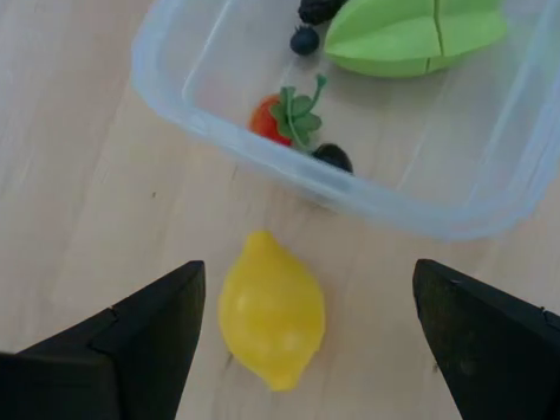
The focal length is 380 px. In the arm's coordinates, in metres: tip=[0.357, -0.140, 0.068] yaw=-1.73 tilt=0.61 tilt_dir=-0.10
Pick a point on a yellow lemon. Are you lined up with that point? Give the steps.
Yellow lemon: at (273, 297)
Where the gripper would land, going straight down: (295, 287)
Gap right in the picture ≈ -0.009 m
Gap up in the picture ≈ -0.003 m
Picture right, in the arm's axes = (cos(yaw), sin(yaw)) = (cos(-1.73), sin(-1.73)) = (-0.159, -0.987)
Picture up, in the arm's axes = (-sin(yaw), cos(yaw)) = (0.987, -0.159)
Move = gap right * picture right + gap up * picture up = -0.009 * (-0.159, -0.987) + (-0.003) * (0.987, -0.159) = (-0.002, 0.009) m
Goal = tip + move = (0.357, -0.140) + (-0.002, 0.009) = (0.355, -0.131) m
Length of the move = sqrt((-0.002)^2 + 0.009^2) = 0.009 m
Lined up (within 0.02 m)? 0.009 < 0.02, so yes
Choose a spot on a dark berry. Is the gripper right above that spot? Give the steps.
Dark berry: at (304, 42)
Where the gripper would land, going straight down: (295, 287)
Gap right in the picture ≈ 0.008 m
Gap up in the picture ≈ 0.123 m
Picture right, in the arm's axes = (cos(yaw), sin(yaw)) = (cos(-1.73), sin(-1.73)) = (-0.159, -0.987)
Picture up, in the arm's axes = (-sin(yaw), cos(yaw)) = (0.987, -0.159)
Move = gap right * picture right + gap up * picture up = 0.008 * (-0.159, -0.987) + 0.123 * (0.987, -0.159) = (0.120, -0.027) m
Goal = tip + move = (0.357, -0.140) + (0.120, -0.027) = (0.477, -0.167) m
Length of the move = sqrt(0.120^2 + (-0.027)^2) = 0.123 m
Lined up (within 0.02 m)? 0.123 >= 0.02, so no
